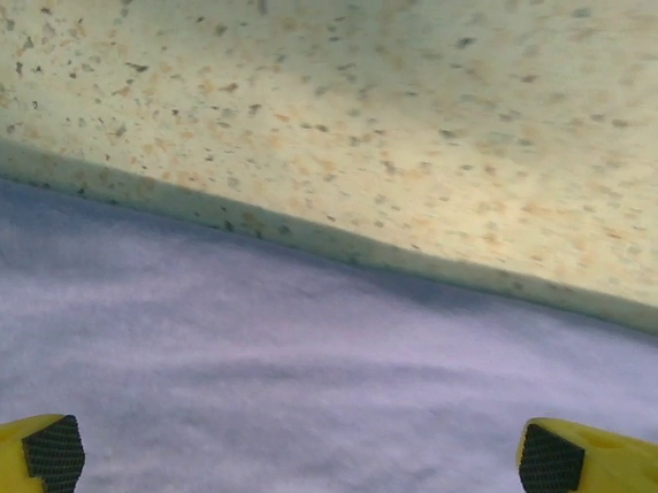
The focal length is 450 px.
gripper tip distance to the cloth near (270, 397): 5.9 cm
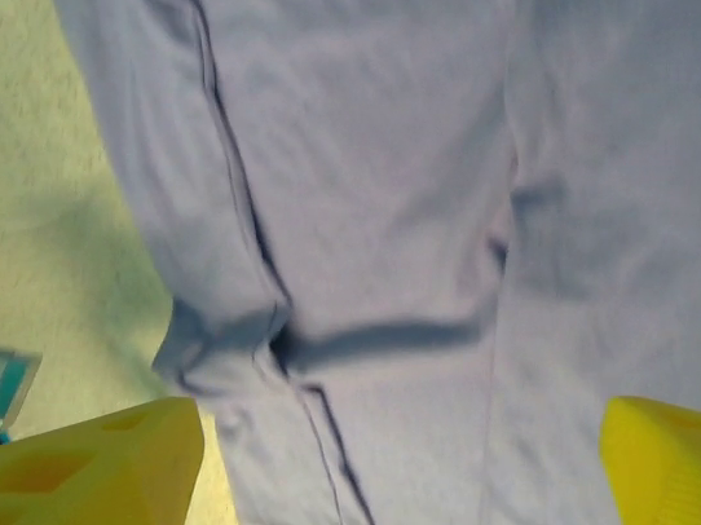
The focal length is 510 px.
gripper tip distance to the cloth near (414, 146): 13.7 cm
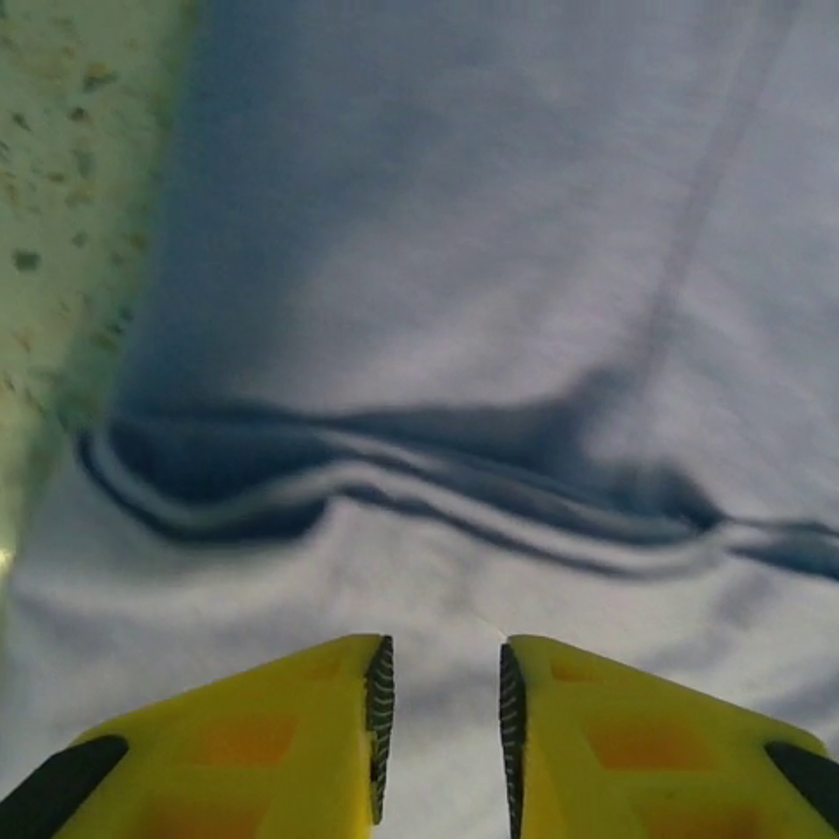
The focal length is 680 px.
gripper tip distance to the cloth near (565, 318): 6.5 cm
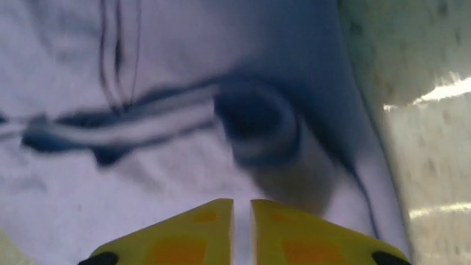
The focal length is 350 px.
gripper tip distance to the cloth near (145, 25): 6.4 cm
